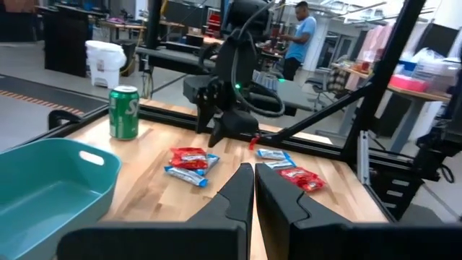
How far away along the pointing direction is the teal bin located at (58, 172) from the gripper fingertips? In cm, please. No need to be exact. Just the number.
24

What is the two-direction offset between the gripper axis and the teal bin located at (58, 172)? In cm, please. No need to be exact.
left by 30, down by 14

